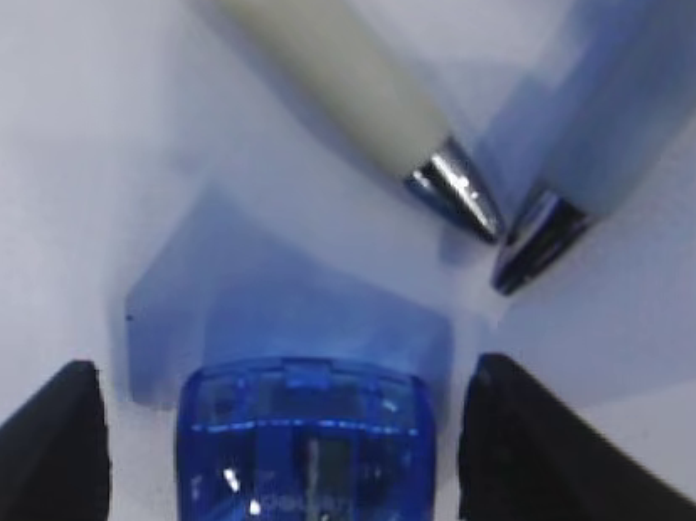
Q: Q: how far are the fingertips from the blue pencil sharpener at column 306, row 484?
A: Approx. 15 millimeters.
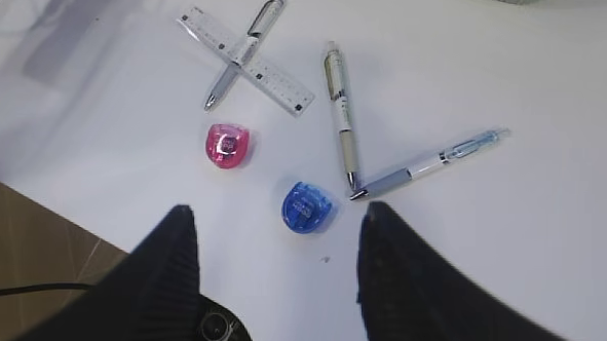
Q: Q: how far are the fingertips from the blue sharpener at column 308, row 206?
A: Approx. 315 millimeters.
